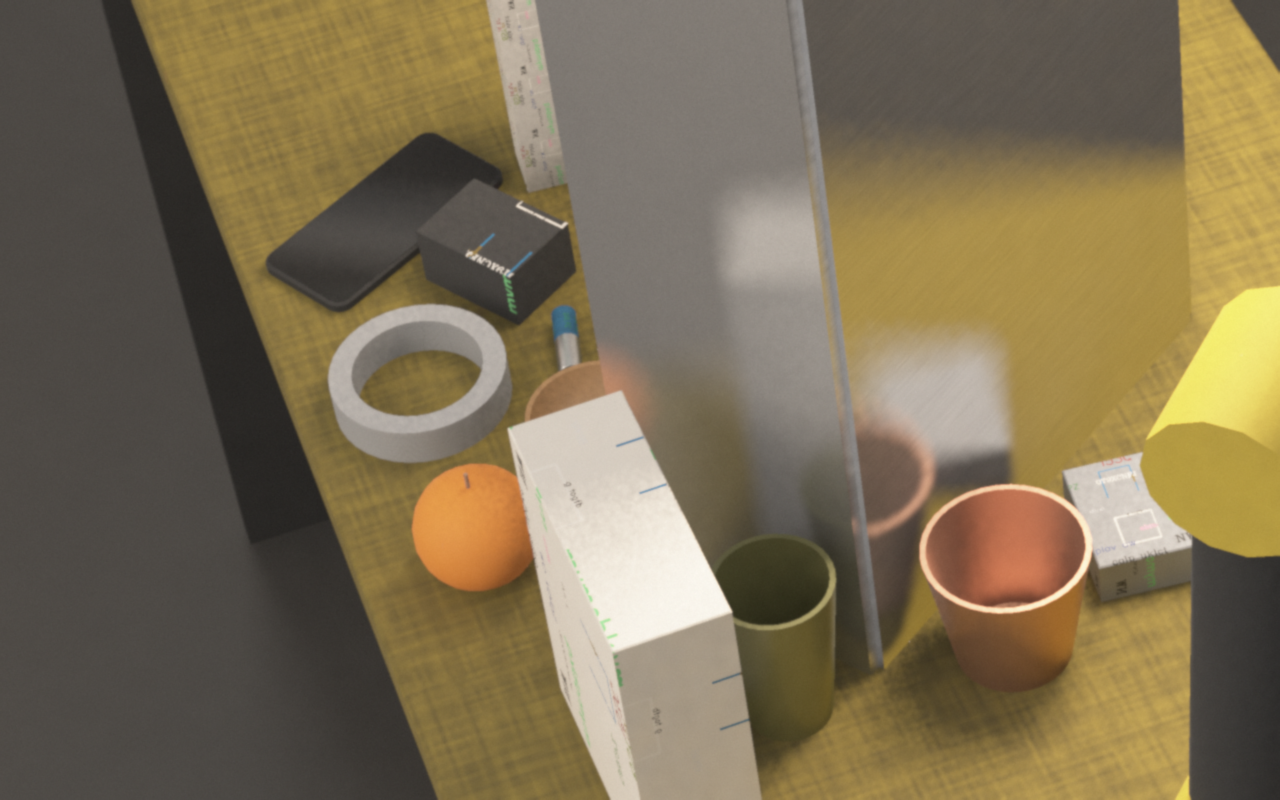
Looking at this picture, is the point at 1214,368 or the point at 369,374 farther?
the point at 369,374

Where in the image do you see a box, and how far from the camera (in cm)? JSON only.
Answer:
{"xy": [496, 251], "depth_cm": 253.1}

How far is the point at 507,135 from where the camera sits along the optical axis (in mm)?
2661

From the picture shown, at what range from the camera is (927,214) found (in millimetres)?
2174

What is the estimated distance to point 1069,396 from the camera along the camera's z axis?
2389mm

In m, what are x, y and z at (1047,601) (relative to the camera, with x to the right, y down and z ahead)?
(0.209, 0.103, 2.245)

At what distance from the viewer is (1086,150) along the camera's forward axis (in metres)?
2.291

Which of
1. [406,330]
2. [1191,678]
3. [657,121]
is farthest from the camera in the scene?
[406,330]

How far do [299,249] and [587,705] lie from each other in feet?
1.506

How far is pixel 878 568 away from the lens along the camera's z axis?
2.279 m

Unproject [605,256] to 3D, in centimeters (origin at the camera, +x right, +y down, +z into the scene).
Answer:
(-1.8, -7.3, 222.5)

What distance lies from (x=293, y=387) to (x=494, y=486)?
0.209 metres

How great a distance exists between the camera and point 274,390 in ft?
10.849

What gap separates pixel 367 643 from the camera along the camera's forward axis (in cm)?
332.2

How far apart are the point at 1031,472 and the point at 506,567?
0.290m

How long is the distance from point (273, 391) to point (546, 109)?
77.8cm

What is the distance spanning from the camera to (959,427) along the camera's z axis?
90.29 inches

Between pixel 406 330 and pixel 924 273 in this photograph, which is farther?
pixel 406 330
